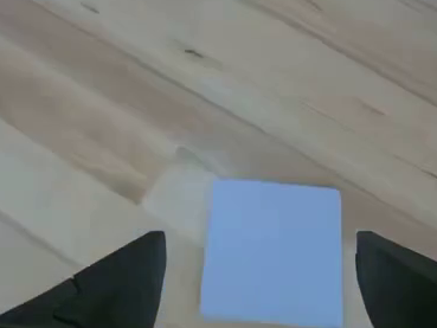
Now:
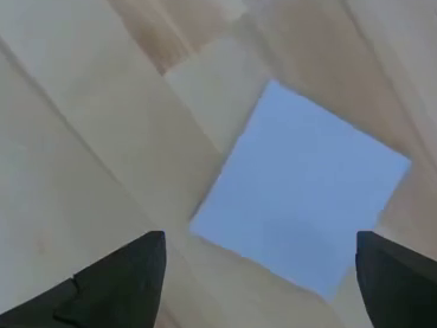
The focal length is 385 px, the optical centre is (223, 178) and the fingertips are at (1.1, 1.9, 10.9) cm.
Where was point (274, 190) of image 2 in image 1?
[253, 253]
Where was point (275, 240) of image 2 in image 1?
[273, 294]
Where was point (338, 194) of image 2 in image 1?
[302, 237]
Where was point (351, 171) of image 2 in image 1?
[302, 215]
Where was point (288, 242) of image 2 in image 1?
[284, 291]
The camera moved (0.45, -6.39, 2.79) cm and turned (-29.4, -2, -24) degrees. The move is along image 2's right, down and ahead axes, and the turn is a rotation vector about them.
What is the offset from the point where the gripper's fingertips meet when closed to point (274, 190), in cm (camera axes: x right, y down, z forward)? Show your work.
Match in image 1: (253, 253)
Lens distortion: small
Without the rotation = (253, 253) rotated by (29.4, 2, 24) degrees = (276, 65)
Shift in y = 65 - 190 = -125 px
Pixels from centre = 65 - 178 = -113 px
Depth = (focal length * move down - pixels from centre * move ahead) / shift = (385 * (-6.39) - (-113) * 2.79) / (-125) = (-2460.15 - (-315.27)) / (-125) = -2144.88 / (-125) = 17.2 cm
Right of the camera = (x - centre x) * depth / focal length = (274 - 223) * 17.2 / 385 = 2.3 cm
Down from the camera = (y - centre y) * depth / focal length = (190 - 178) * 17.2 / 385 = 0.5 cm
Offset = (right, down, depth) - fingertips = (2.3, 0.5, 17.2) - (1.1, 1.9, 10.9) = (1.2, -1.4, 6.3) cm
Between the fingers? no
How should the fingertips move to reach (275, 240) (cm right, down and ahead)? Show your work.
Match in image 1: (273, 294)
Lens distortion: small
Without the rotation = (273, 294) rotated by (29.4, 2, 24) degrees = (276, 111)
Shift in y = 111 - 240 = -129 px
Pixels from centre = 111 - 178 = -67 px
Depth = (focal length * move down - pixels from centre * move ahead) / shift = (385 * (-6.39) - (-67) * 2.79) / (-129) = (-2460.15 - (-186.93)) / (-129) = -2273.22 / (-129) = 17.6 cm
Right of the camera = (x - centre x) * depth / focal length = (275 - 223) * 17.6 / 385 = 2.4 cm
Down from the camera = (y - centre y) * depth / focal length = (240 - 178) * 17.6 / 385 = 2.8 cm
Offset = (right, down, depth) - fingertips = (2.4, 2.8, 17.6) - (1.1, 1.9, 10.9) = (1.3, 0.9, 6.7) cm
Between the fingers? no
